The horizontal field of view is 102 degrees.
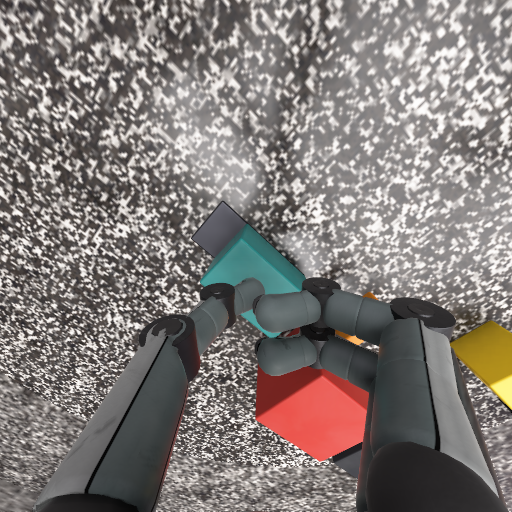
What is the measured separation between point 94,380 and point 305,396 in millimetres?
289

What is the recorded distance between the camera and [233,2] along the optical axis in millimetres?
139

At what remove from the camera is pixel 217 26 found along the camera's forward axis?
14.4cm

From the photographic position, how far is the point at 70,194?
0.627 ft

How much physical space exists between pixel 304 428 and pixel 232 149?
254 mm

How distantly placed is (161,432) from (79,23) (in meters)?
0.252

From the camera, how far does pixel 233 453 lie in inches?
12.90

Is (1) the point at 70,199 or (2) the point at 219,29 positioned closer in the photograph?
(2) the point at 219,29

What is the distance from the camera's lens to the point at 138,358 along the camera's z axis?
6.5 cm

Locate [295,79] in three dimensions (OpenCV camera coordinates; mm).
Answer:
(29, -130, 152)

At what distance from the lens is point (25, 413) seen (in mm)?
316

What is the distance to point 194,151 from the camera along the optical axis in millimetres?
173

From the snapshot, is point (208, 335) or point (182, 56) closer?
point (208, 335)

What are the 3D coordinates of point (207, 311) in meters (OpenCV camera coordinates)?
(-0.022, 0.025, 0.092)

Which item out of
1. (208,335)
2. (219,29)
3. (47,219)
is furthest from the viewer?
(47,219)

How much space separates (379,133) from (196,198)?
0.522 ft

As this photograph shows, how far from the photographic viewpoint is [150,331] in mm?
77

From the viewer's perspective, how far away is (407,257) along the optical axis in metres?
0.197

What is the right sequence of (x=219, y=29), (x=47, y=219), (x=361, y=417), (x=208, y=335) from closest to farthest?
(x=208, y=335), (x=219, y=29), (x=361, y=417), (x=47, y=219)

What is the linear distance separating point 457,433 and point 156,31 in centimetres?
24.4

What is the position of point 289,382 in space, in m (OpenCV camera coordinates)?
(0.030, 0.113, 0.185)

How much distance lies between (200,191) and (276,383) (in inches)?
7.57

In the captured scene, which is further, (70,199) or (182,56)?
(70,199)
